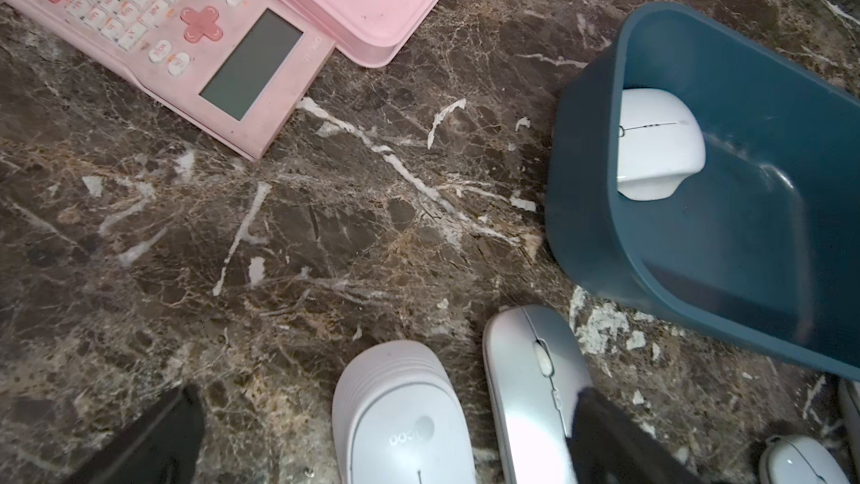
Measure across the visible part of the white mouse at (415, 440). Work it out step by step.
Physical span ≈ 5.9 cm
Endpoints: (337, 453), (468, 432)
Span in pixels = √((468 − 337)² + (453 − 432)²) = 133 px
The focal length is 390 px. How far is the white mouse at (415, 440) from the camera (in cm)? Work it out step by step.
Depth = focal length × physical span / span in pixels = 390 × 5.9 / 133 = 17.3 cm
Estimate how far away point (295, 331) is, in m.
0.19
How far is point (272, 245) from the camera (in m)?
0.20
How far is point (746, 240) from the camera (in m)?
0.28
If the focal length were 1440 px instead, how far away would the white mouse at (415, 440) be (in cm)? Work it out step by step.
Depth = focal length × physical span / span in pixels = 1440 × 5.9 / 133 = 63.9 cm
